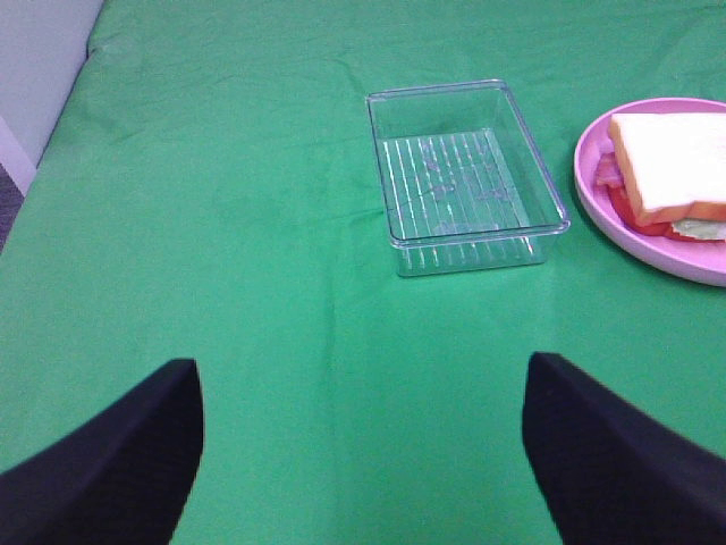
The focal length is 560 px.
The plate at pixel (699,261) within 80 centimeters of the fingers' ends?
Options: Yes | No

Yes

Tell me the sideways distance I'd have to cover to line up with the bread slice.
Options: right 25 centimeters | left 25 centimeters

right 25 centimeters

